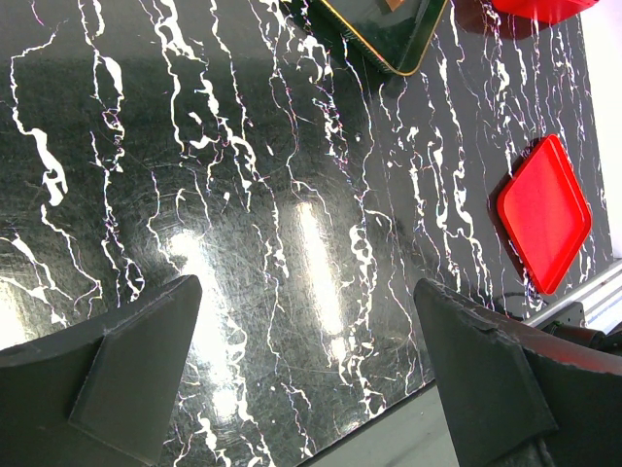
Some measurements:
**What's the camera's distance to the spot at (53, 43) (centimeters)?**
26.0 cm

**Give the depth of the spot at (77, 122) relative to the camera. I need it in centimeters.**
26.6 cm

**Which sits closer to the camera, the spot at (155, 213) or the spot at (107, 340), in this frame?**
the spot at (107, 340)

**Which is nearer to the camera, would you say: the spot at (95, 426) or the spot at (120, 189)?**
the spot at (95, 426)

